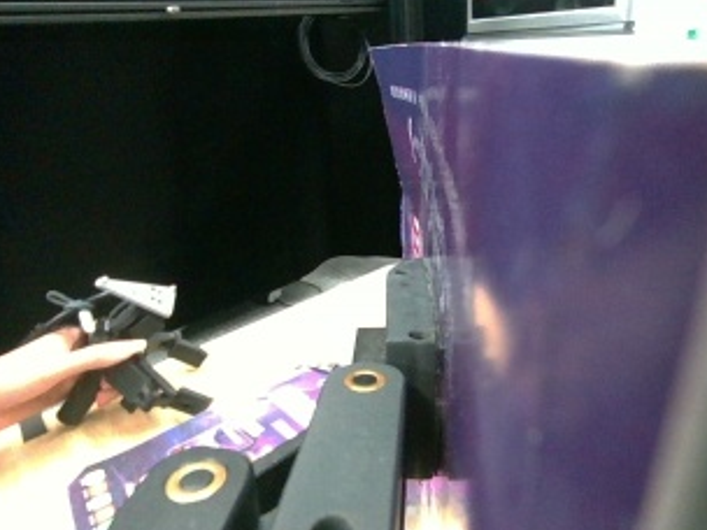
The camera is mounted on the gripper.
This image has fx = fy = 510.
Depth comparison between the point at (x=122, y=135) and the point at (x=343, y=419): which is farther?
point at (x=122, y=135)
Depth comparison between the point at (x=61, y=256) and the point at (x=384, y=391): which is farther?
point at (x=61, y=256)
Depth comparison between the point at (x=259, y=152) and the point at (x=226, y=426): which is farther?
point at (x=259, y=152)
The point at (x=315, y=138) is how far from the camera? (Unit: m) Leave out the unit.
1.76
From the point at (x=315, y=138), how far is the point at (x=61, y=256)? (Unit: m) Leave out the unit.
0.84
